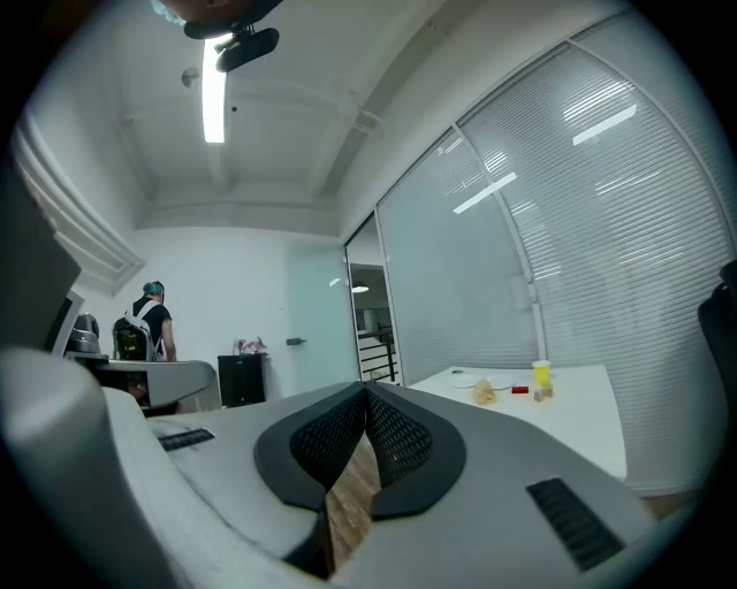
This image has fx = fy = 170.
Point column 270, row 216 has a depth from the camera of 221 cm.
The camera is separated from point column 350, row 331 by 230 cm.
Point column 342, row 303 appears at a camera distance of 235 cm.
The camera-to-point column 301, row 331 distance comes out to 199 cm.
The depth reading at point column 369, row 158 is 191 cm.
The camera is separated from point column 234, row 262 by 180 cm.
